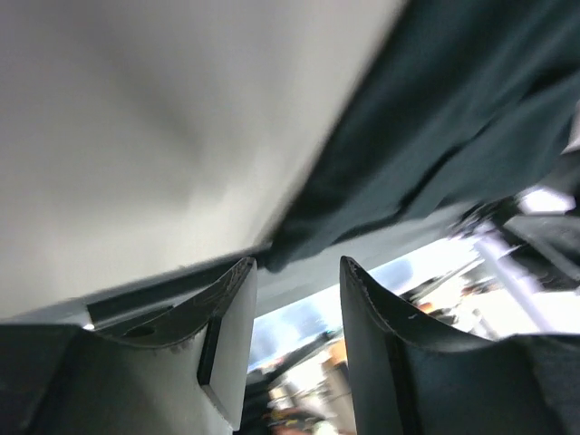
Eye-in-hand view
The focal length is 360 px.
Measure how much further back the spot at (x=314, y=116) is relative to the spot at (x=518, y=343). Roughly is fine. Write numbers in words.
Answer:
eleven centimetres
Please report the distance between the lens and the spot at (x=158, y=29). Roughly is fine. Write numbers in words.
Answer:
eight centimetres
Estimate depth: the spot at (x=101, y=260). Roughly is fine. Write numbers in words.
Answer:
fifteen centimetres
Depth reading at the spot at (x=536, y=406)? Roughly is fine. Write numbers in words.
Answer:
three centimetres
